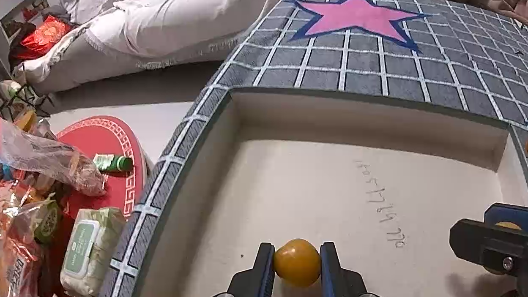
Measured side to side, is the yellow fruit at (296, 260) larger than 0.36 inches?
yes
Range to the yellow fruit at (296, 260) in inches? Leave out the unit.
4.3
